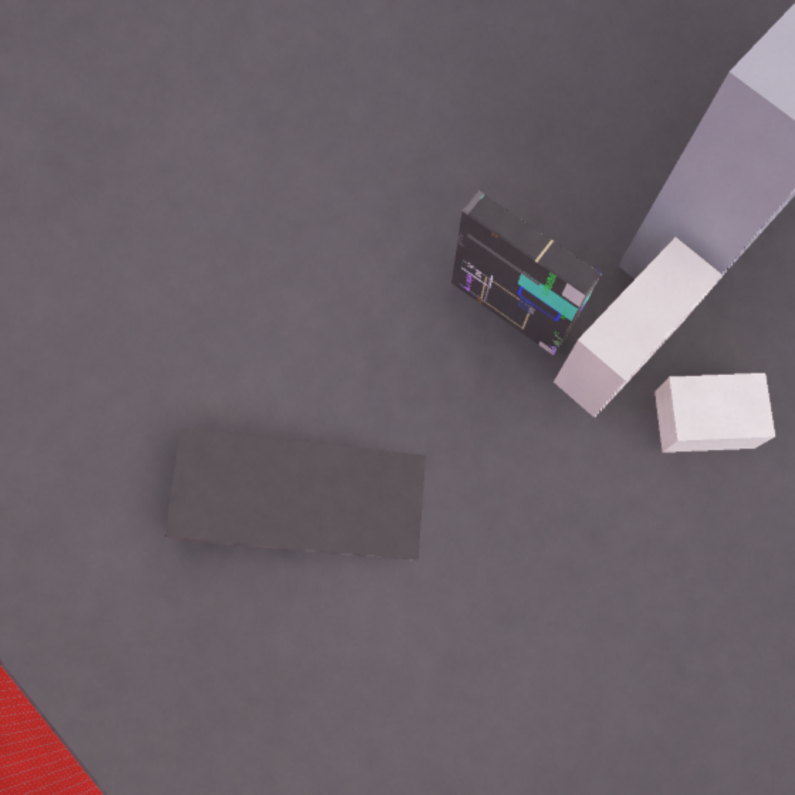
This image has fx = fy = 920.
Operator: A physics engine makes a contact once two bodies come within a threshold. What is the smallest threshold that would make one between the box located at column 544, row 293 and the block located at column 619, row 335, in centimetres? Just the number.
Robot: 0.9
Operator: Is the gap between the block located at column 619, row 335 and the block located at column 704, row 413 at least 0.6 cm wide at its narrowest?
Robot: Yes.
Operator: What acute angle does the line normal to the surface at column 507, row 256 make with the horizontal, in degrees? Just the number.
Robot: 0
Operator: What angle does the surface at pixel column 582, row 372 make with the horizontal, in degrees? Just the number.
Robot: 90
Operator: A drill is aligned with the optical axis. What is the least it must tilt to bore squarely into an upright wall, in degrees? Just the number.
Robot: 75
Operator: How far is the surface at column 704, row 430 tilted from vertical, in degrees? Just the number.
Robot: 90
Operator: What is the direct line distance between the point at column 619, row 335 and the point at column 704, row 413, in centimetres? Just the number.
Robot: 6.5
